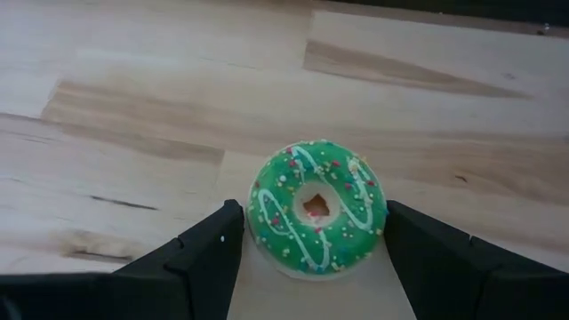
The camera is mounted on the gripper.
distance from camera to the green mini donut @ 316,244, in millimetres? 91
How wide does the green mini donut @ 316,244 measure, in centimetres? 4.7
